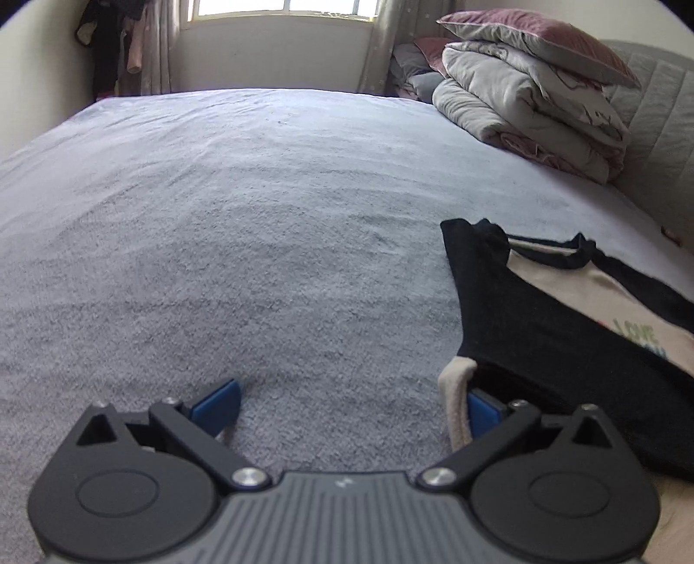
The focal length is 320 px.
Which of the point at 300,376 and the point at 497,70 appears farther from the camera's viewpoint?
the point at 497,70

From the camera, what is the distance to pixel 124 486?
0.157 feet

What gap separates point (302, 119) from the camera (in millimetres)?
623

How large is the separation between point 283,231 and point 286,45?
2.264 meters

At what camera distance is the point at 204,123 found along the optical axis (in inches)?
21.79

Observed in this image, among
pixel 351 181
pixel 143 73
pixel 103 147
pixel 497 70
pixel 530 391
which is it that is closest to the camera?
pixel 530 391

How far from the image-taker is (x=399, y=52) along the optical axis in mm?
1653

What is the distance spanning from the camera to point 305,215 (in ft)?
0.916

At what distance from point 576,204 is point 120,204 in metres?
0.719

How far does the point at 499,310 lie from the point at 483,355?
0.055 m

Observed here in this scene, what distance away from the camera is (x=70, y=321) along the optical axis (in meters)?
0.156

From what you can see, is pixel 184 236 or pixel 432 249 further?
pixel 432 249

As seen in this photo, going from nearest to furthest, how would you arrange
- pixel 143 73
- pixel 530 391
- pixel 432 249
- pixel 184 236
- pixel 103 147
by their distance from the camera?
pixel 530 391, pixel 184 236, pixel 432 249, pixel 103 147, pixel 143 73

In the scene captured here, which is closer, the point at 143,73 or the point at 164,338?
the point at 164,338

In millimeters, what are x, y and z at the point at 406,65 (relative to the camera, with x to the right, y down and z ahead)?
(404, -1534, 1636)

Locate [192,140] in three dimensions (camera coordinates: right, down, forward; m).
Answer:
(-0.255, -0.277, 0.455)

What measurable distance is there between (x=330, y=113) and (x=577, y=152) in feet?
2.292

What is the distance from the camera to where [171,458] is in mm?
61

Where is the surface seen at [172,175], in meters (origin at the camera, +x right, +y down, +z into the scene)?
(-0.209, -0.159, 0.334)

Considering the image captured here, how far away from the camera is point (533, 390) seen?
13.8cm

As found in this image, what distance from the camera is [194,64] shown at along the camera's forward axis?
163.6 centimetres

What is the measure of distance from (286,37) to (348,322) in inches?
93.61

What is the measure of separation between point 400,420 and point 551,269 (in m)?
0.231
